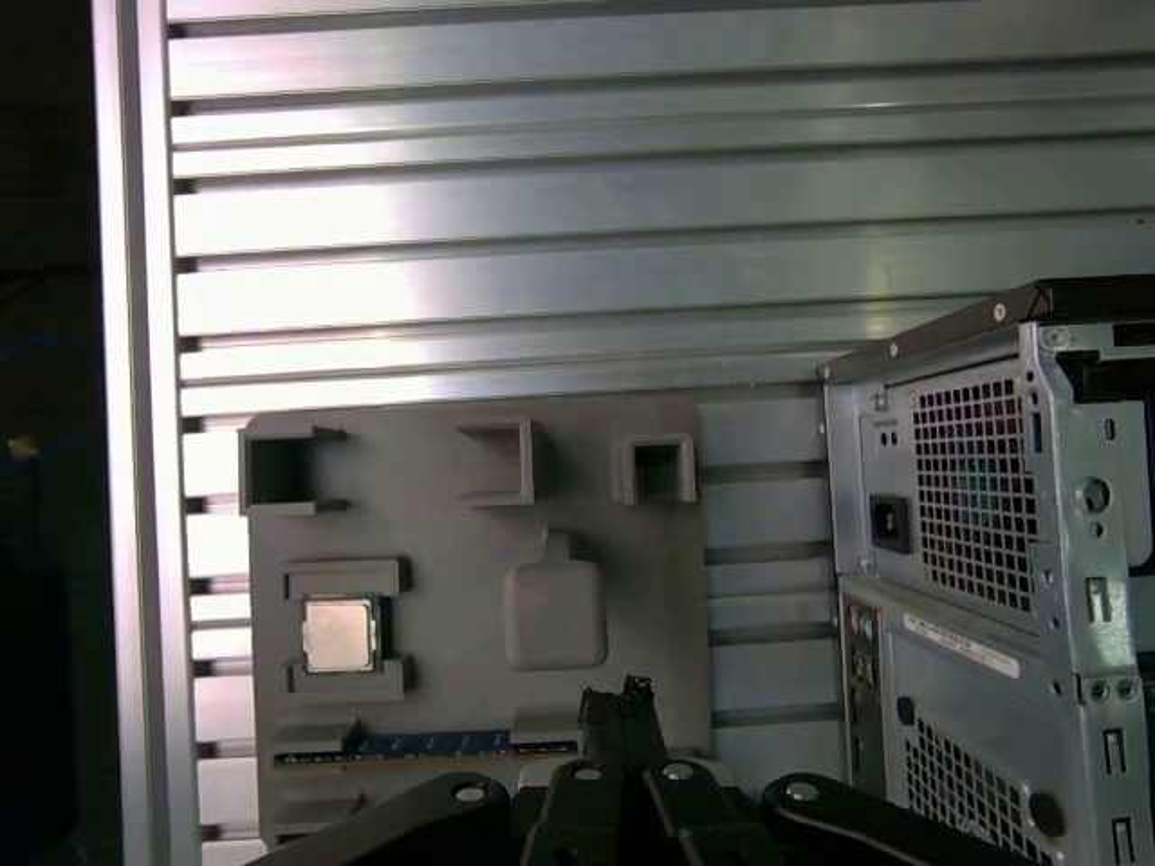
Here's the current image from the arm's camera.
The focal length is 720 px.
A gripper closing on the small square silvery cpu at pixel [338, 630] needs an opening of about 3.4 centimetres.
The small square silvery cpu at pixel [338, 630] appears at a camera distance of 32.8 centimetres.
